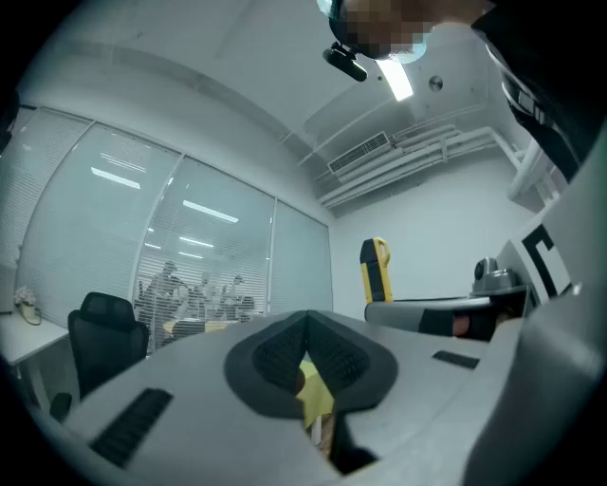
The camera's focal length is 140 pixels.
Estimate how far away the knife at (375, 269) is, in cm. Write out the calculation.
Actual size ~ 2.6 cm
Edges: (361, 271), (387, 269)
Size in pixels = sqrt((387 - 361)**2 + (271 - 269)**2) = 26 px
Depth = focal length * actual size / size in pixels = 140 * 2.6 / 26 = 14.0 cm
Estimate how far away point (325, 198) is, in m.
2.34
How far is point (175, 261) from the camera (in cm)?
80.7
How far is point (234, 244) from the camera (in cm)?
117.7
